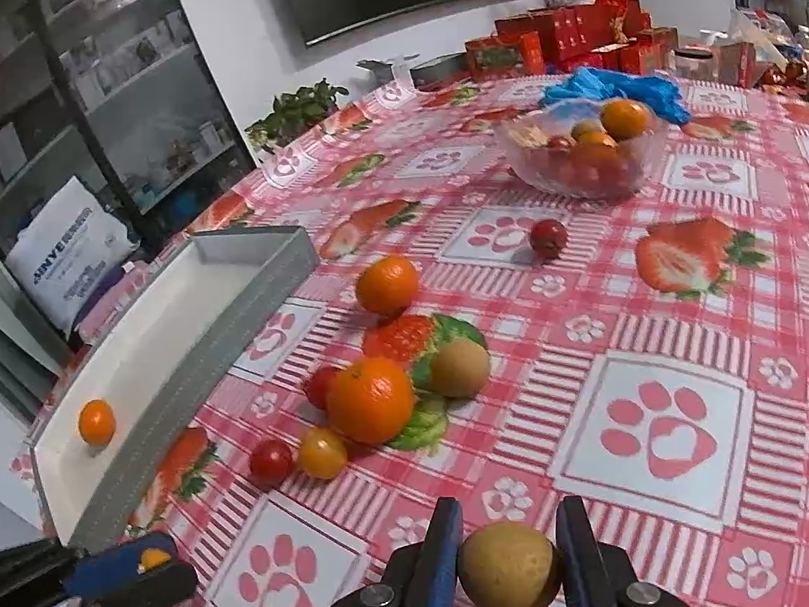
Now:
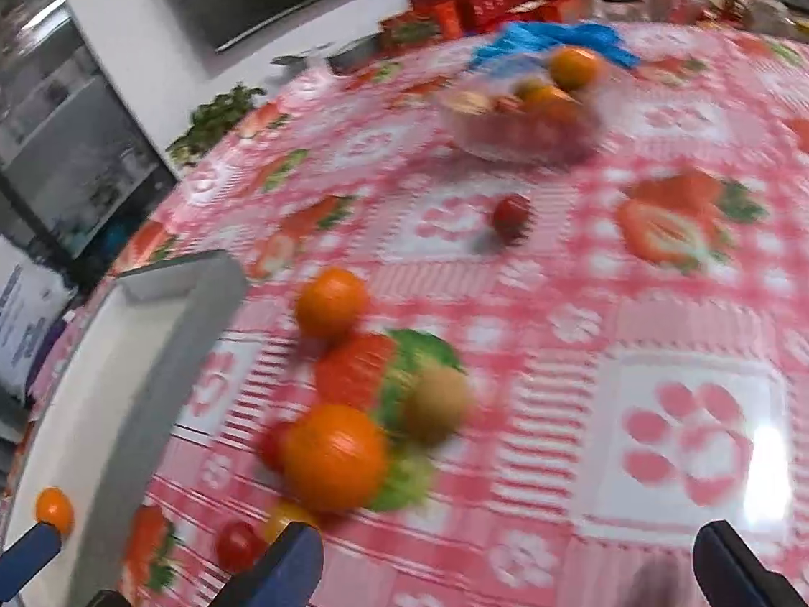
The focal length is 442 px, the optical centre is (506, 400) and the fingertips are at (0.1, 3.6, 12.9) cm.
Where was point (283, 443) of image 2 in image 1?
[331, 386]
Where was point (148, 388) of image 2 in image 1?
[211, 333]
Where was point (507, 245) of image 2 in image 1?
[541, 261]
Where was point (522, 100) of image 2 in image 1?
[576, 142]
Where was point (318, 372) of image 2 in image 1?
[366, 338]
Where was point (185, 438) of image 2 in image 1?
[239, 376]
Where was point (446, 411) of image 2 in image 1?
[467, 380]
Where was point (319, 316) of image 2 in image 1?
[376, 291]
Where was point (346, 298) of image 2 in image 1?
[402, 280]
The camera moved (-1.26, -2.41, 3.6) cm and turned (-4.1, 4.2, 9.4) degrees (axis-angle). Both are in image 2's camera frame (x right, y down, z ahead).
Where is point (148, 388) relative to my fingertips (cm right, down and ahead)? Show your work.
Same point in image 1: (211, 333)
Lens distortion: too large to triangulate
Estimated depth ≈ 18.8 cm
Right of the camera ≈ -20.0 cm
Down from the camera ≈ -0.7 cm
Offset = (right, down, depth) − fingertips = (-20.0, -0.7, 18.8) − (0.1, 3.6, 12.9) = (-20.1, -4.3, 5.9) cm
Between the fingers? no
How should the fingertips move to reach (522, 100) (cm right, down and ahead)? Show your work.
Same point in image 1: (576, 142)
Lens distortion: too large to triangulate
Estimated depth ≈ 23.2 cm
Right of the camera ≈ 1.0 cm
Down from the camera ≈ -18.9 cm
Offset = (right, down, depth) − fingertips = (1.0, -18.9, 23.2) − (0.1, 3.6, 12.9) = (0.9, -22.5, 10.3) cm
Between the fingers? no
